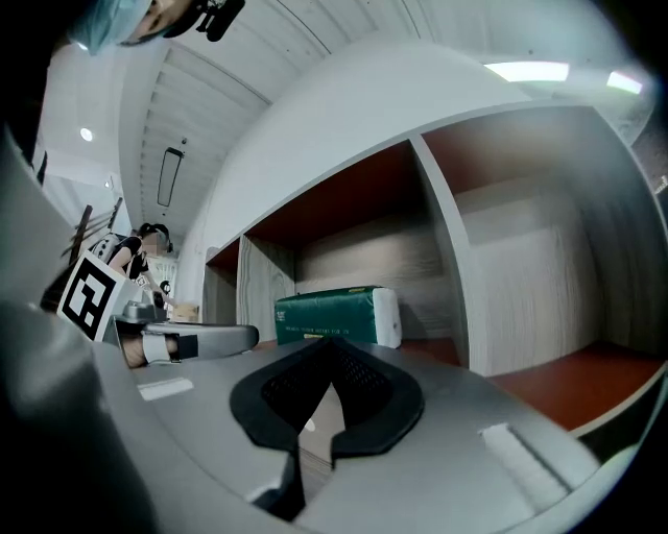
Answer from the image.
The range from the camera to the spot at [314, 288] is 32.5 cm.
The distance from the camera to the spot at [434, 183] is 10.0 cm.
The estimated depth of the spot at [350, 226] from the camera is 29.5 cm.
In this photo, of the spot at [268, 192] and the spot at [324, 156], the one closer to the camera is the spot at [324, 156].
The distance from the spot at [434, 183] to the spot at [324, 156] is 37.5 cm.
In the real scene, the spot at [350, 226] and the spot at [268, 192] are separated by 39.4 cm, point to point.
The z-distance from the camera to the spot at [308, 169] is 40.8 cm.
